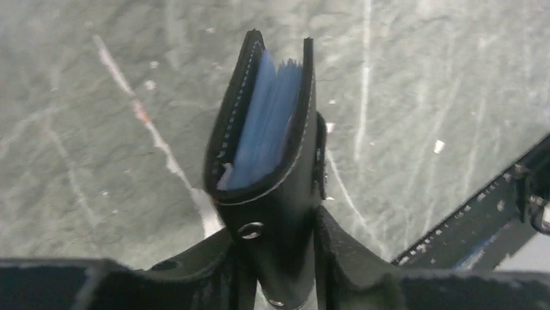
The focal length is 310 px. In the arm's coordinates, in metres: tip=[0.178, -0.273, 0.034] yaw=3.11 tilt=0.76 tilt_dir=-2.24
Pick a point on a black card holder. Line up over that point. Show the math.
Black card holder: pixel (265, 210)
Spot straight below the gripper: (264, 190)
Offset right in the image ≈ -0.033 m
Offset up in the image ≈ 0.027 m (measured parallel to the ground, though from here the point appears below the landing spot)
Image right, in the arm's axes = (cos(yaw), sin(yaw)) = (cos(3.11), sin(3.11)) = (-1.000, 0.032)
Image up, in the arm's axes = (-sin(yaw), cos(yaw)) = (-0.032, -1.000)
Move = offset right × image right + offset up × image up = -0.033 × (-1.000, 0.032) + 0.027 × (-0.032, -1.000) = (0.032, -0.028) m
Target = tip + move = (0.178, -0.273) + (0.032, -0.028) = (0.210, -0.301) m
Length of the move = √(0.032² + (-0.028)²) = 0.043 m
Lined up before the move (within 0.02 m)? 0.043 ≥ 0.02, so no
